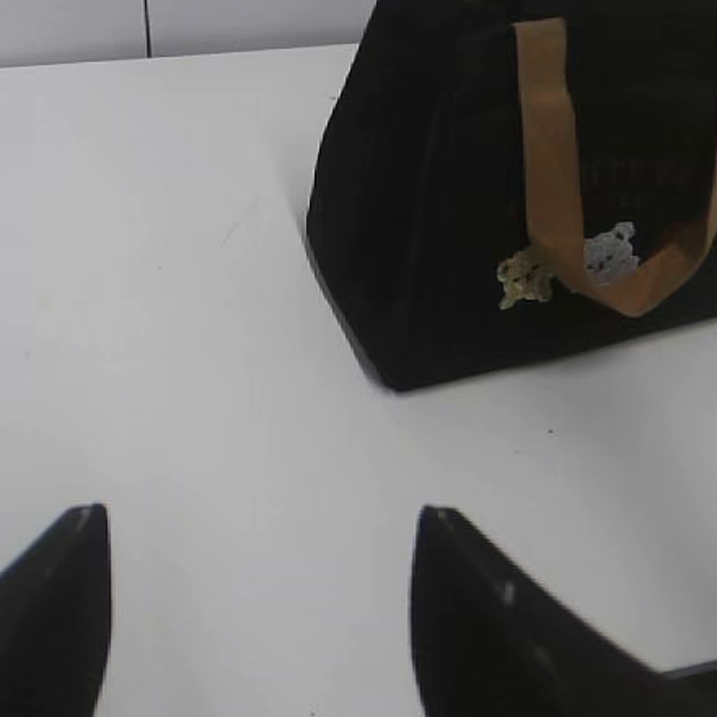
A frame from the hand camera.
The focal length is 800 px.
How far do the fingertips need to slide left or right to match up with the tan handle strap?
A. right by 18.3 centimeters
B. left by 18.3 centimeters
A
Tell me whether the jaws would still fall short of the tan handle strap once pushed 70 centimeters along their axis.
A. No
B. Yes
A
